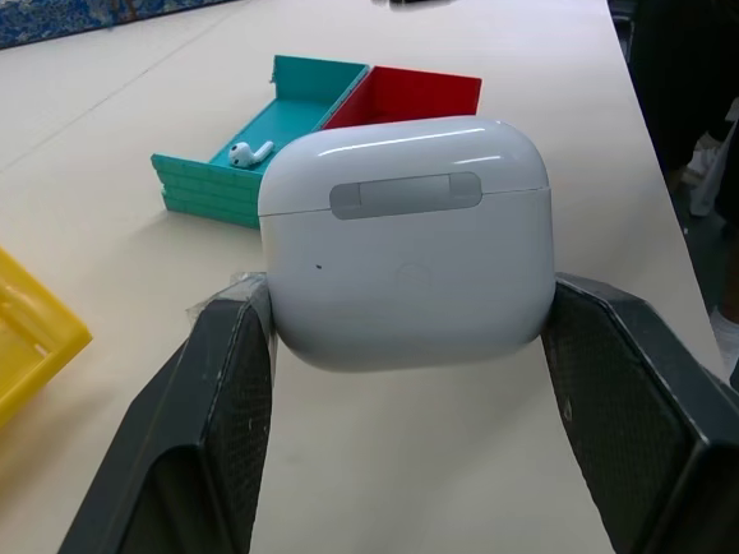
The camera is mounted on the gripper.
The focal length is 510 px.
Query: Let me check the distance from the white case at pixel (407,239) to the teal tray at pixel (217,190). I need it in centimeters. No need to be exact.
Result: 19 centimeters
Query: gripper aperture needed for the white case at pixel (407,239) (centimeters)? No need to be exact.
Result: 5 centimeters
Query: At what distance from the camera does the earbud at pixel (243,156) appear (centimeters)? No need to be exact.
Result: 30 centimeters
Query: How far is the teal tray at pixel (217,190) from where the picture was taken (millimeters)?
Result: 261 millimeters
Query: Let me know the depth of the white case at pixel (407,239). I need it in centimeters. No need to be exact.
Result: 9 centimeters
